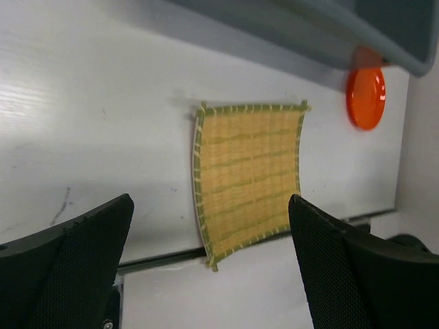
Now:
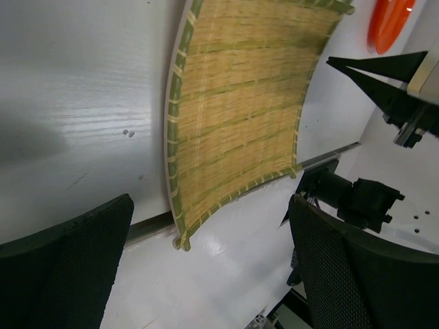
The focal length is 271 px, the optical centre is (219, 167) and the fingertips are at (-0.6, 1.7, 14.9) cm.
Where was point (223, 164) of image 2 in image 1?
[238, 214]
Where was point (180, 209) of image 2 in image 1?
[208, 239]
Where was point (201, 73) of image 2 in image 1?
[211, 154]
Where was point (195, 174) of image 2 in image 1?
[217, 218]
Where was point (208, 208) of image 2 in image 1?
[231, 245]
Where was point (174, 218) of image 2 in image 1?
[204, 246]
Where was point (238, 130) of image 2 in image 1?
[246, 190]
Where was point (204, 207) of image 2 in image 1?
[228, 244]
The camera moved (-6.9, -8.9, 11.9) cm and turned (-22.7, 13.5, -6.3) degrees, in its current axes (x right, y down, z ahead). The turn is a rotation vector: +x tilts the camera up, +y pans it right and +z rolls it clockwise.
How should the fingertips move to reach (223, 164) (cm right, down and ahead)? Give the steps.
In image 1: (238, 214)
Lens distortion: small
With the camera's turn undone = (238, 214) rotated by (22.7, -13.5, 6.3) degrees = (174, 103)
Disparity in y = 103 − 164 = -61 px
Pixels from centre = 103 − 167 = -64 px
Depth = (focal length × move down − pixels from centre × move ahead) / disparity = (271 × (-8.9) − (-64) × 11.9) / (-61) = (-2411.9 − (-761.6)) / (-61) = -1650.3 / (-61) = 27.1 cm
Right of the camera = (x − centre x) × depth / focal length = (223 − 219) × 27.1 / 271 = 0.4 cm
Down from the camera = (y − centre y) × depth / focal length = (164 − 167) × 27.1 / 271 = -0.3 cm
Offset = (right, down, depth) − fingertips = (0.4, -0.3, 27.1) − (-0.6, 1.7, 14.9) = (1.0, -2.0, 12.2) cm
If I closed now, would that point be between the fingertips? no
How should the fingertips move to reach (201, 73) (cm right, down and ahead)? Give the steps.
In image 1: (211, 154)
Lens distortion: small
With the camera's turn undone = (211, 154) rotated by (22.7, -13.5, 6.3) degrees = (148, 30)
Disparity in x = 148 − 201 = -53 px
Pixels from centre = 148 − 219 = -71 px
Depth = (focal length × move right − pixels from centre × move ahead) / disparity = (271 × (-6.9) − (-71) × 11.9) / (-53) = (-1869.9 − (-844.9)) / (-53) = -1025 / (-53) = 19.3 cm
Right of the camera = (x − centre x) × depth / focal length = (201 − 219) × 19.3 / 271 = -1.3 cm
Down from the camera = (y − centre y) × depth / focal length = (73 − 167) × 19.3 / 271 = -6.7 cm
Offset = (right, down, depth) − fingertips = (-1.3, -6.7, 19.3) − (-0.6, 1.7, 14.9) = (-0.7, -8.4, 4.4) cm
If I closed now, would that point be between the fingertips? no
